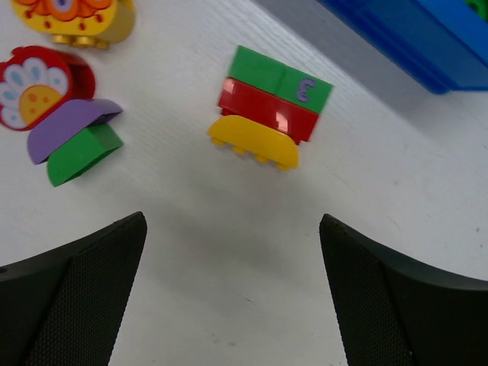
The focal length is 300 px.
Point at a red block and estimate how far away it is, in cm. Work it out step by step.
Pixel: (241, 99)
Edge pixels: (222, 94), (312, 130)
Span in the image = sqrt((312 - 222)**2 + (130 - 94)**2) = 97 px
Real span ~ 6.1 cm
Distance from the camera = focal length * real span / span in the image = 300 * 6.1 / 97 = 18.9 cm
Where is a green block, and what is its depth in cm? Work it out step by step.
Pixel: (94, 142)
Edge pixels: (49, 176), (112, 130)
Span in the image = sqrt((112 - 49)**2 + (176 - 130)**2) = 78 px
Real span ~ 5.4 cm
Distance from the camera = focal length * real span / span in the image = 300 * 5.4 / 78 = 20.8 cm
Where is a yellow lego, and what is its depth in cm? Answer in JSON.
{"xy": [78, 23], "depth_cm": 17.6}
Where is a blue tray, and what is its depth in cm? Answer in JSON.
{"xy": [435, 38], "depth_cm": 14.5}
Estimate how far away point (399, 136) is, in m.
0.221
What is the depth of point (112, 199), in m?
0.242
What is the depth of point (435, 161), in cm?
22.5
